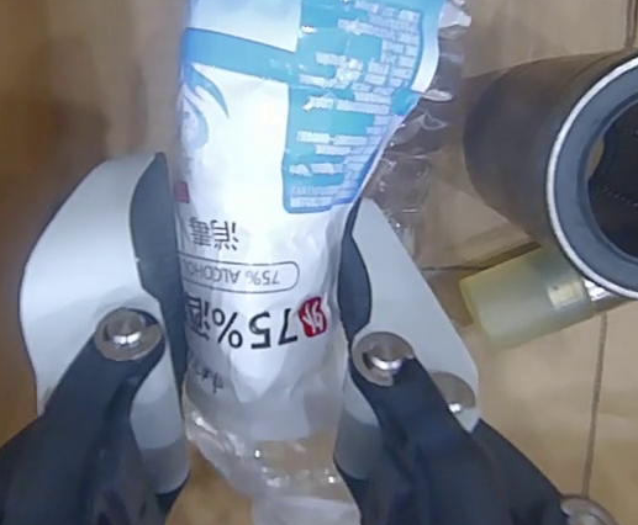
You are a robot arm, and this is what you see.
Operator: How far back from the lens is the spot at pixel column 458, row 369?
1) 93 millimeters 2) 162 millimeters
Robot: 1)
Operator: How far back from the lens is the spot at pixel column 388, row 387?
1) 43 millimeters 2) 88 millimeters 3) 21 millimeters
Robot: 2)
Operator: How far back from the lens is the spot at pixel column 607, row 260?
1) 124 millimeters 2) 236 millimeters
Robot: 1)
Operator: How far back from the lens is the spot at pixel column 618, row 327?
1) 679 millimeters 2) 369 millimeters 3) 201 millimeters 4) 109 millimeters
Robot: 3)
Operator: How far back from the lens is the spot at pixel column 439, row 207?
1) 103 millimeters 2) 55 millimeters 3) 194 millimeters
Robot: 3)
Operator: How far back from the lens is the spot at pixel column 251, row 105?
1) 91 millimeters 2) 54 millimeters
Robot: 1)
